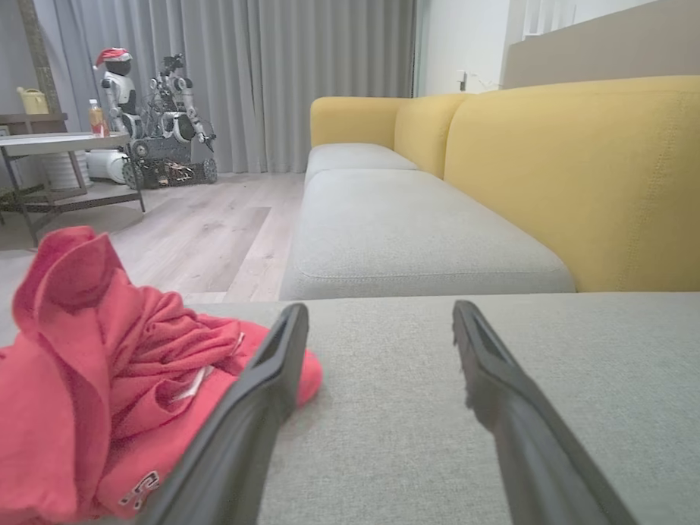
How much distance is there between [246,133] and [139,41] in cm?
109.1

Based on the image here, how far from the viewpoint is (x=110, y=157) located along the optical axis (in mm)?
2988

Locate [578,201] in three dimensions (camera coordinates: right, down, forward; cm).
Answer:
(46.8, -12.6, 73.0)

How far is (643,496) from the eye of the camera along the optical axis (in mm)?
209

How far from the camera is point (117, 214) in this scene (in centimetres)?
226.5

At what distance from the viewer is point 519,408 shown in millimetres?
66

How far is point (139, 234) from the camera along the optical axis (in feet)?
6.290

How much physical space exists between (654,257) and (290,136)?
337.6 cm

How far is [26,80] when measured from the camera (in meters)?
2.784

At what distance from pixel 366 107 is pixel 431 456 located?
9.169ft

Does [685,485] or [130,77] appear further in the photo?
[130,77]

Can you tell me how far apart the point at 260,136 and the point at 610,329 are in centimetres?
359.0

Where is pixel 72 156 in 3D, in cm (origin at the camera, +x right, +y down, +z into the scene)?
(-191.5, -73.1, 268.3)

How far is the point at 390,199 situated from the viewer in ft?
3.329

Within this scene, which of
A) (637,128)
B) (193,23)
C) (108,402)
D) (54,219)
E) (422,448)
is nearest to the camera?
(108,402)

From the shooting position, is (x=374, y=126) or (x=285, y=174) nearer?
(x=374, y=126)

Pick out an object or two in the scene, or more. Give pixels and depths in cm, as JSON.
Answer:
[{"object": "low table", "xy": [22, 147], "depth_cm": 157.4}, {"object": "garment", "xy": [82, 379], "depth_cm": 20.7}]

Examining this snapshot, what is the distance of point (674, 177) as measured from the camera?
1.829 ft
